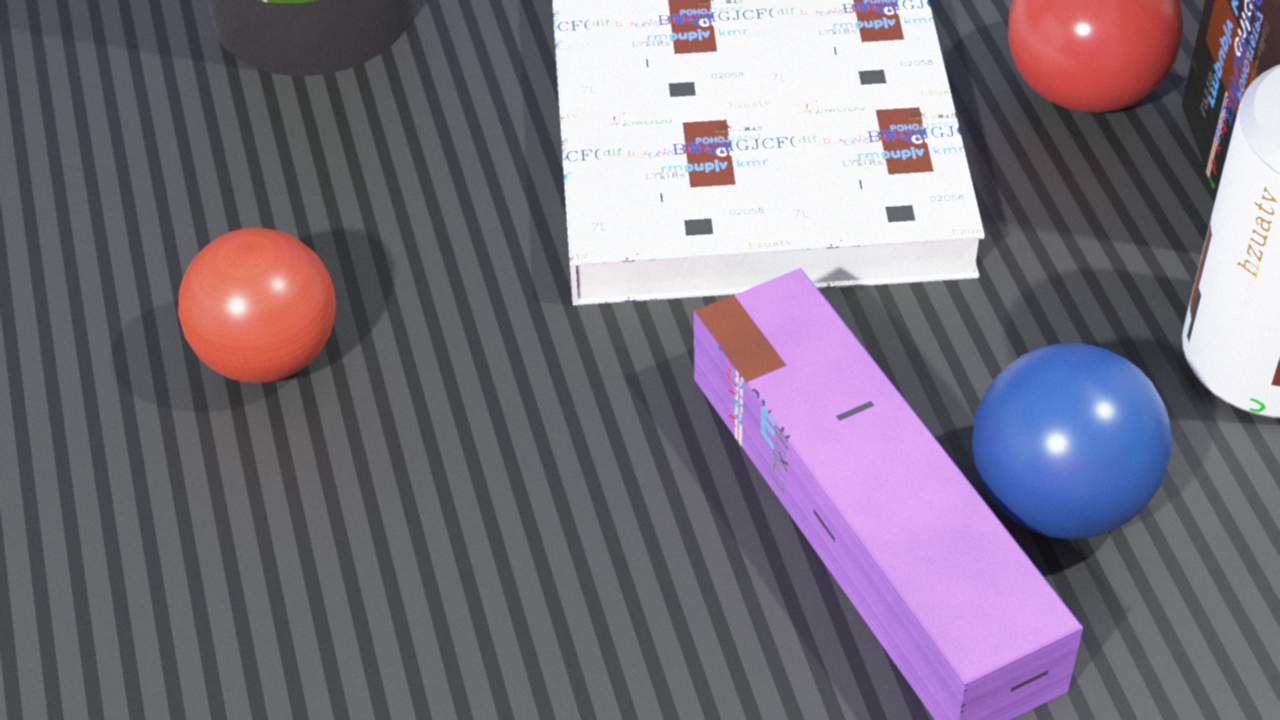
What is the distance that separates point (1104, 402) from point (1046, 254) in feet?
0.469

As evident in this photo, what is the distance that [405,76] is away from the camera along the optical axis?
920 mm

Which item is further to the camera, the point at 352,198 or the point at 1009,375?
the point at 352,198

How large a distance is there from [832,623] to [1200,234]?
0.235 m

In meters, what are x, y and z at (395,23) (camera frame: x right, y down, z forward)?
(-0.104, -0.143, 0.929)

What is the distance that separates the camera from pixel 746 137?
858mm

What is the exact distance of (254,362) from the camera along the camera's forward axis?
78.1 centimetres

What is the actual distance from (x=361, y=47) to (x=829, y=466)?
0.311 meters

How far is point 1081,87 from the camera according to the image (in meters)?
0.862

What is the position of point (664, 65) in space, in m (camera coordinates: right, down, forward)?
(0.010, -0.120, 0.887)

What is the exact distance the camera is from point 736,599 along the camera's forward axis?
74.5cm

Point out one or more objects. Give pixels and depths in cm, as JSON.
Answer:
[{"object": "box", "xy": [884, 505], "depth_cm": 72.0}]

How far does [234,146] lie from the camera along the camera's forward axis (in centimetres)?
89.5

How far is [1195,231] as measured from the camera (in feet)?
2.794

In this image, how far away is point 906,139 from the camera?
85.6 cm

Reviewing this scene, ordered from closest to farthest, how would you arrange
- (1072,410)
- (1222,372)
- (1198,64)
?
(1072,410) < (1222,372) < (1198,64)

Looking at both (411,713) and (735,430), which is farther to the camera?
(735,430)

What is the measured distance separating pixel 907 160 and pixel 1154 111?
120 mm
